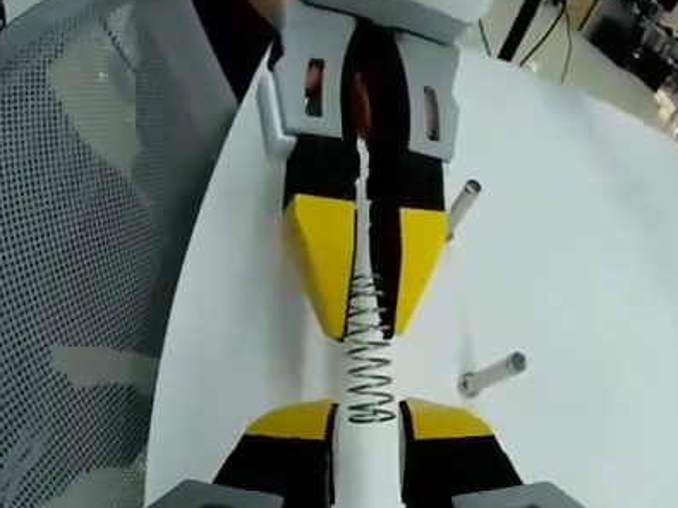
Find the distance between the spot at pixel (630,145) and the camera. A rough figure will do. Write numbers in words. -> forty-four centimetres
Find the distance between the spot at pixel (81,390) and the camera. A rough figure will do. Write numbers in words. -> sixteen centimetres
Find the distance between the spot at pixel (69,59) and the camera. A rough figure will do. Write numbers in words. -> fifteen centimetres
Find the distance between the spot at pixel (385,215) and the camera. A rough figure will do. Write numbers in words. -> fourteen centimetres
Find the distance between the spot at pixel (448,253) and the camera. A rough figure will do. Write numbers in words. -> twenty-six centimetres
Find the distance between the spot at pixel (665,261) and the camera. A rough figure will do. Write numbers in words. -> thirty-one centimetres
